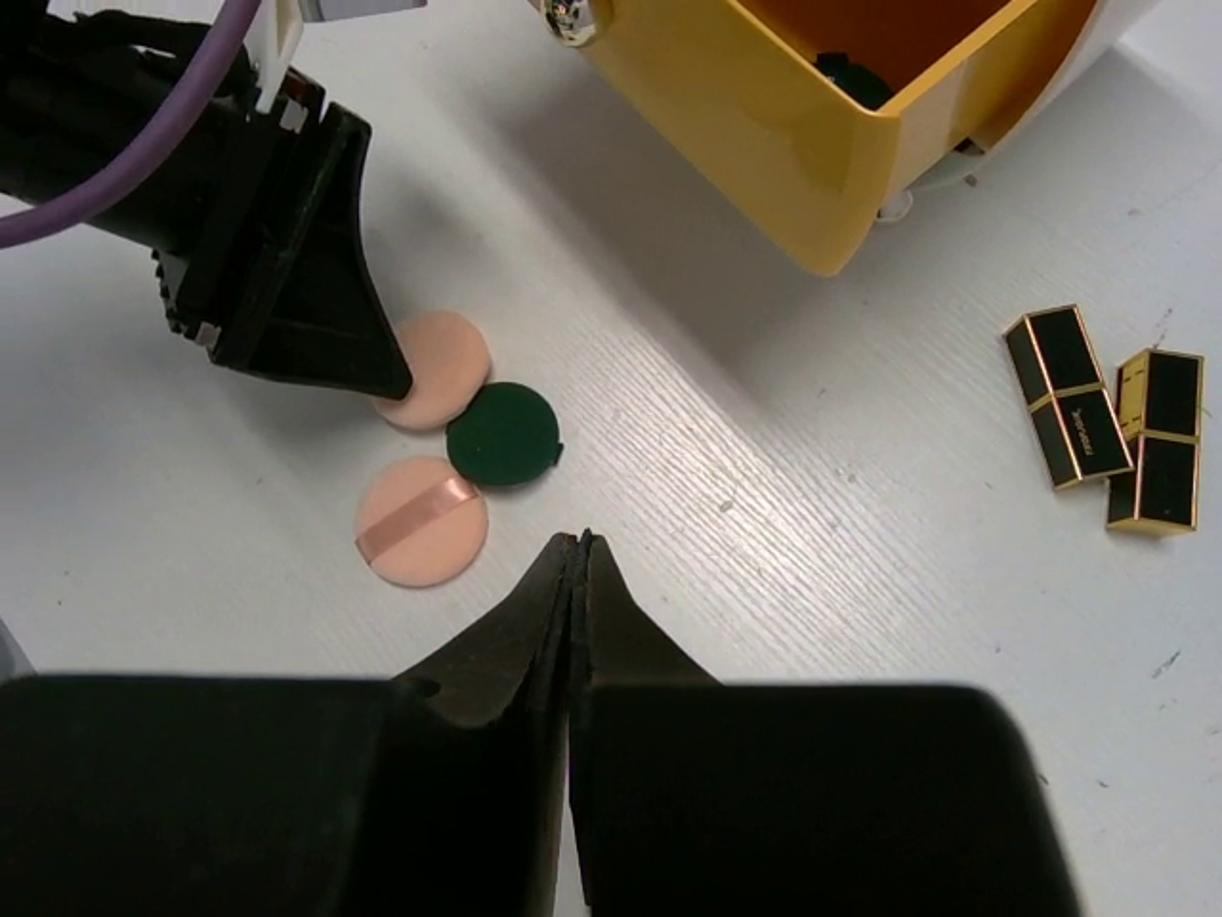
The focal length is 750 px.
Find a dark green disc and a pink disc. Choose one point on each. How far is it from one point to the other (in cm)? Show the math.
Dark green disc: at (503, 444), depth ~ 33.8 cm
Pink disc: at (447, 354), depth ~ 34.8 cm
Offset in the image plane ~ 5.0 cm
Depth offset = 34.8 - 33.8 = 1.0 cm
Straight-line distance = sqrt(offset in the image plane**2 + depth offset**2) = sqrt(5.0**2 + 1.0**2) = 5.1 cm
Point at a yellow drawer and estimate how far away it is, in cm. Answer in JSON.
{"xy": [718, 71], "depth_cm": 20.9}
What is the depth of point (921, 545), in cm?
31.9
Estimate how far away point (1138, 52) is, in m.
0.360
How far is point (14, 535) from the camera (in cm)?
36.1
